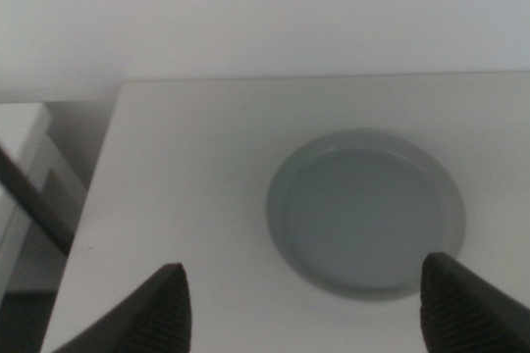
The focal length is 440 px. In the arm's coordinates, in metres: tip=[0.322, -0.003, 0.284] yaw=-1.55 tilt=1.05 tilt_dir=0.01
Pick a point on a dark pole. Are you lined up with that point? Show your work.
Dark pole: at (6, 172)
Spot straight below the gripper: below the picture
Error right in the picture ≈ -0.219 m
Error up in the picture ≈ 0.169 m
Picture right, in the arm's axes = (cos(yaw), sin(yaw)) = (cos(-1.55), sin(-1.55)) = (0.021, -1.000)
Picture up, in the arm's axes = (-sin(yaw), cos(yaw)) = (1.000, 0.021)
Move = error right * picture right + error up * picture up = -0.219 * (0.021, -1.000) + 0.169 * (1.000, 0.021) = (0.164, 0.223) m
New position = tip + move = (0.322, -0.003) + (0.164, 0.223) = (0.486, 0.220) m
Distance to move = sqrt(0.164^2 + 0.223^2) = 0.277 m
Lined up (within 0.02 m)? 0.277 >= 0.02, so no
